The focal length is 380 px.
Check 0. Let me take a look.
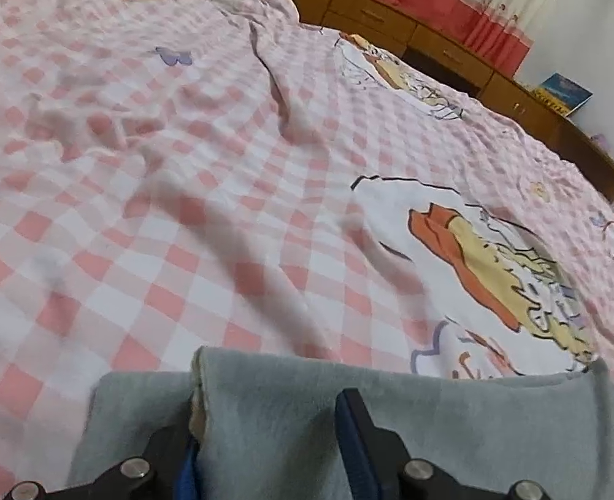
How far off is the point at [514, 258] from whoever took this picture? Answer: Its depth is about 38.8 centimetres.
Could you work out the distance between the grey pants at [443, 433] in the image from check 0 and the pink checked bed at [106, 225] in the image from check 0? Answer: It's about 19.3 centimetres.
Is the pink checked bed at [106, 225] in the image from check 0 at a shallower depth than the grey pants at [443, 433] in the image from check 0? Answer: No.
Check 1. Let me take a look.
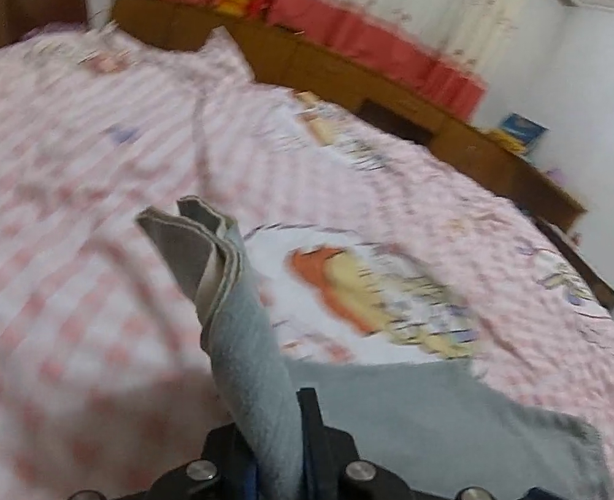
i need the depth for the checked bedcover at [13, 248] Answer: 24.2 centimetres, roughly.
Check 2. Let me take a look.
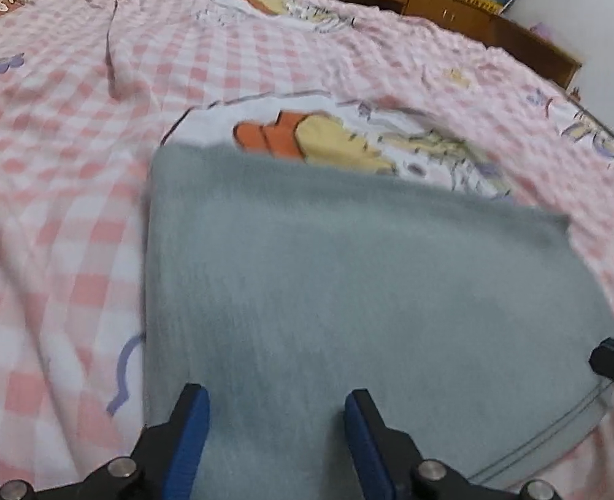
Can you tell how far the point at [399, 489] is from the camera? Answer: The depth is 6.8 centimetres.
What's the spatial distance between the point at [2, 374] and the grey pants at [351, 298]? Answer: Roughly 14.8 centimetres.
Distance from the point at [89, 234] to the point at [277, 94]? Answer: That's roughly 27.8 centimetres.
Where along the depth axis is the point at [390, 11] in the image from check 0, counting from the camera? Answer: About 189.4 centimetres.
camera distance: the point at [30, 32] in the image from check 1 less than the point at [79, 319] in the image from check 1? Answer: No.
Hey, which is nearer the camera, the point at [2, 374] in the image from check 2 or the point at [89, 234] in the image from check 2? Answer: Looks like the point at [2, 374] in the image from check 2.
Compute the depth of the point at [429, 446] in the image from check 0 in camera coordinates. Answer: About 13.3 centimetres from the camera.
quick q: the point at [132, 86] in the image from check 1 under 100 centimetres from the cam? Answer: Yes.
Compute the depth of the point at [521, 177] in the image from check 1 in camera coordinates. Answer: Roughly 227.7 centimetres from the viewpoint.
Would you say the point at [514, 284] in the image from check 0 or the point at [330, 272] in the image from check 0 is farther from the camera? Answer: The point at [514, 284] in the image from check 0 is further away.
